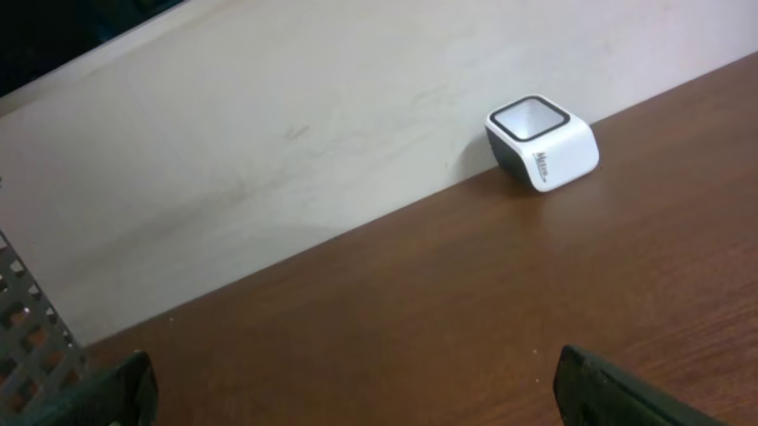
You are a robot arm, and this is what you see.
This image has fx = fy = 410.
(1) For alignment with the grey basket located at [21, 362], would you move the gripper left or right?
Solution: Left.
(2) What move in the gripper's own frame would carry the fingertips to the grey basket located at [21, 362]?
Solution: Left 23.6 centimeters; down 13.8 centimeters; forward 14.0 centimeters.
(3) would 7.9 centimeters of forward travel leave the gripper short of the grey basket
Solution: Yep.
